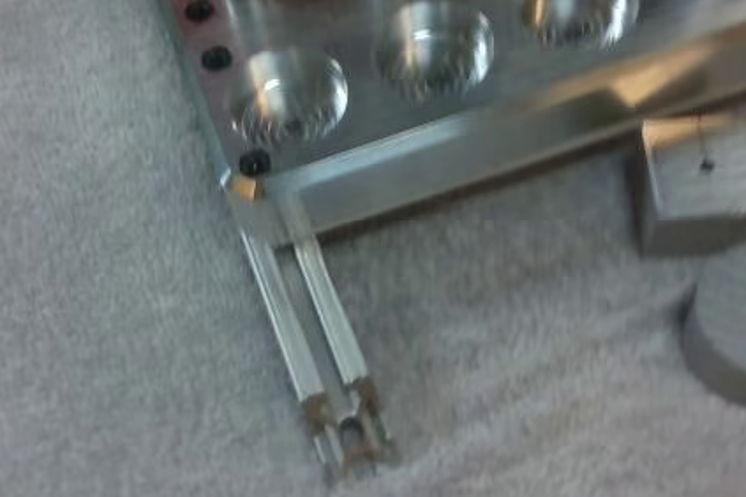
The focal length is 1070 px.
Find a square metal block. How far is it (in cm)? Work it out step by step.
Location: (704, 191)
Edge pixels: (698, 117), (709, 250)
Span in the image = sqrt((709 - 698)^2 + (250 - 117)^2) = 133 px
Physical span ≈ 4.6 cm
Depth = focal length * physical span / span in the image = 1070 * 4.6 / 133 = 37.0 cm
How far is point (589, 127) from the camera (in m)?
0.375
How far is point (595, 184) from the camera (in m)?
0.400
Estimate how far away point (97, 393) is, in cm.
37.6
